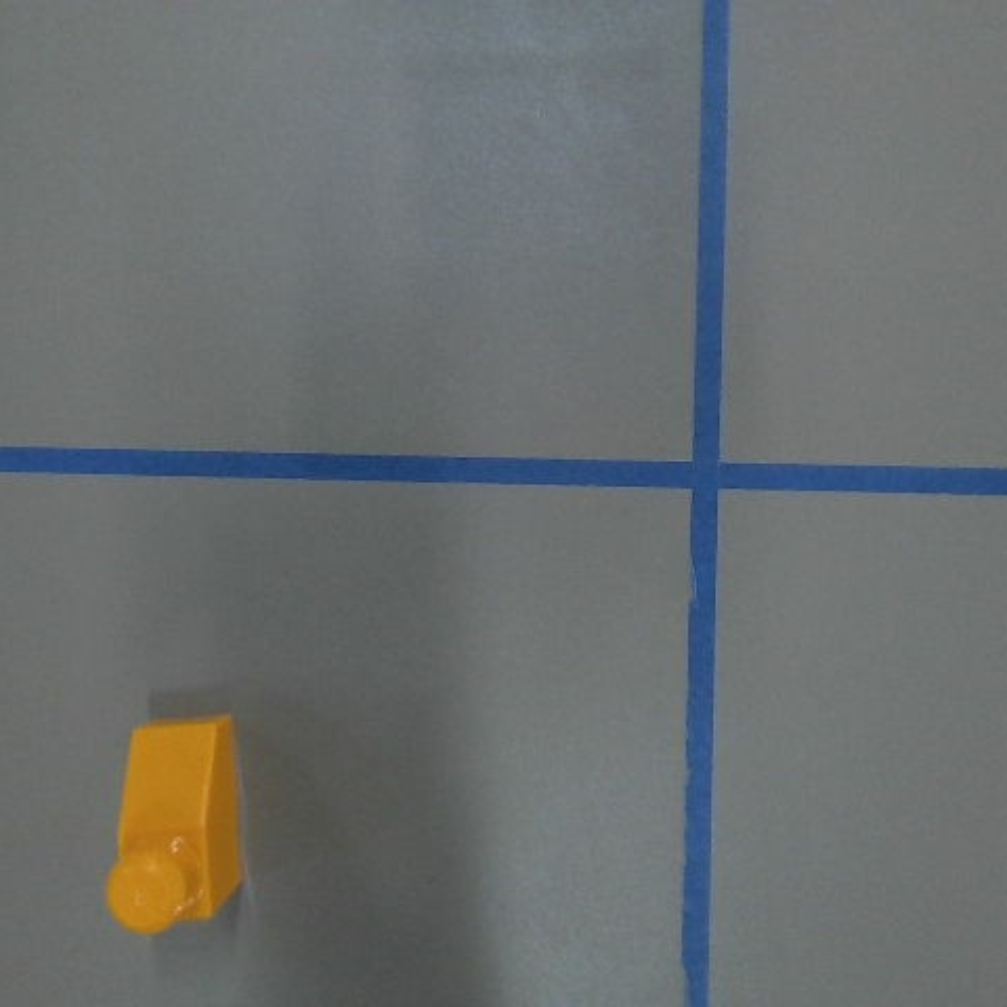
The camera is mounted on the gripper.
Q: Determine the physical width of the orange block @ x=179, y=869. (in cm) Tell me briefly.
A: The orange block @ x=179, y=869 has a width of 4.3 cm.
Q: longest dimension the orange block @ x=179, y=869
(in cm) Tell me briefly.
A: In the real world, the longest dimension of the orange block @ x=179, y=869 is about 6.9 cm.
